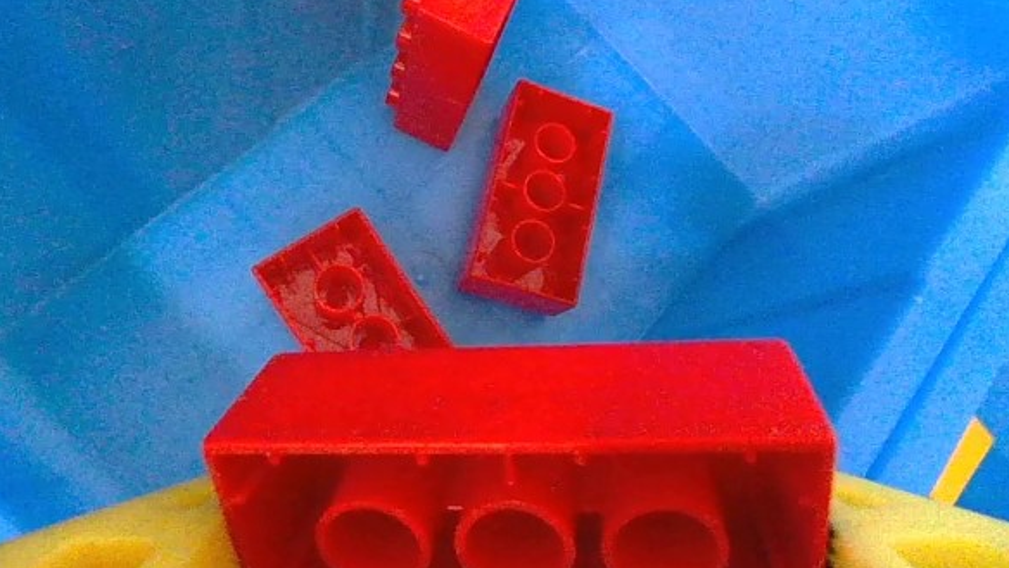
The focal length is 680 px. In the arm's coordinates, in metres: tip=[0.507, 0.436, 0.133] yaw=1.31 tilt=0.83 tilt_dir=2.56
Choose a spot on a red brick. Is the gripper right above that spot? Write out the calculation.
Red brick: pixel (522, 432)
Where the gripper would land: (524, 501)
Gap right in the image ~ -0.009 m
Gap up in the image ~ 0.008 m
Image right, in the arm's axes = (cos(yaw), sin(yaw)) = (cos(1.31), sin(1.31)) = (0.258, 0.966)
Image up, in the arm's axes = (-sin(yaw), cos(yaw)) = (-0.966, 0.258)
Move = gap right * image right + gap up * image up = -0.009 * (0.258, 0.966) + 0.008 * (-0.966, 0.258) = (-0.010, -0.007) m
New position = tip + move = (0.507, 0.436) + (-0.010, -0.007) = (0.497, 0.429) m
Distance to move = sqrt((-0.010)**2 + (-0.007)**2) = 0.012 m
Lined up (within 0.02 m)? 0.012 < 0.02, so yes
